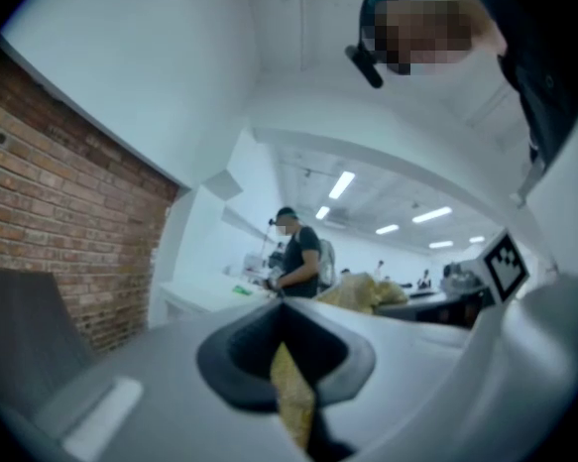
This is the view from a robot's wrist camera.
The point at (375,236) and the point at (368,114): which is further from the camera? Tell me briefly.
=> Farther: the point at (375,236)
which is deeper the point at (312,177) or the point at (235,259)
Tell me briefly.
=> The point at (312,177) is deeper.
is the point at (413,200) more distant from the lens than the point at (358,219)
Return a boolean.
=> false
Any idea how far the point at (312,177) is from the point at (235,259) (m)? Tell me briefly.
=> About 2.69 m, straight-line.
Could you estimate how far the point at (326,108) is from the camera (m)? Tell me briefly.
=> Estimated at 1.13 m.
